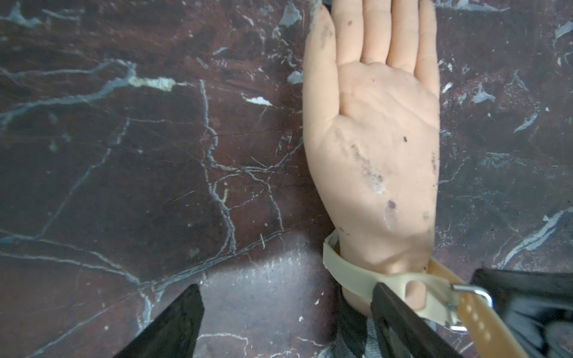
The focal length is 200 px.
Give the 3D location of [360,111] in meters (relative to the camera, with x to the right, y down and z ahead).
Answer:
(0.036, -0.030, 0.096)

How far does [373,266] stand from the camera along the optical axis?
9.8 centimetres

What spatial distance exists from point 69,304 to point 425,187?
0.621 feet

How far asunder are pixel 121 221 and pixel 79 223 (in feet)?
0.059

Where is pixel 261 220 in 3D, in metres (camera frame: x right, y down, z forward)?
(-0.015, 0.025, 0.125)

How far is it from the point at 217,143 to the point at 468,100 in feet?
0.636

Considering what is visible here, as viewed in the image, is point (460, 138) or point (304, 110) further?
point (460, 138)

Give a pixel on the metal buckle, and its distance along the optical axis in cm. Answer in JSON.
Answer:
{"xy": [473, 289], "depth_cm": 8.4}

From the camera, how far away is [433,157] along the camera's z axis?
0.344ft

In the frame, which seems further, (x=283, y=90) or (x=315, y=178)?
(x=283, y=90)

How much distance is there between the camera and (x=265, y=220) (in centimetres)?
12.5

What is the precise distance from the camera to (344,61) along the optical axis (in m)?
0.104

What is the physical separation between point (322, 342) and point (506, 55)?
25.8 cm

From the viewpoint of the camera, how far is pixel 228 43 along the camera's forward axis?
109 mm

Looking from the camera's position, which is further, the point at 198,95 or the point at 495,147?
the point at 495,147

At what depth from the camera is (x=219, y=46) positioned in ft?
0.355

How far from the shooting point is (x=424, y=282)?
3.73 inches

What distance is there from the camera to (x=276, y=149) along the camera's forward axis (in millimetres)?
122
